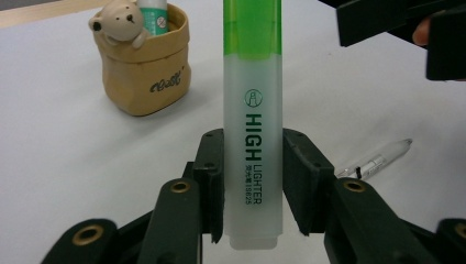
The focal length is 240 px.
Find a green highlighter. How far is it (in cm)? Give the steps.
Pixel: (253, 110)
Opposite edges: (223, 124), (281, 124)
Size in pixels = 281 − 223 = 58 px
True size ≈ 2.1 cm
Distance from the camera = focal length × true size ÷ size in pixels = 240 × 2.1 ÷ 58 = 8.7 cm
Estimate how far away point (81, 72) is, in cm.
26.1
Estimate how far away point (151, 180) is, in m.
0.190
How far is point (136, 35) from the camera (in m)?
0.169
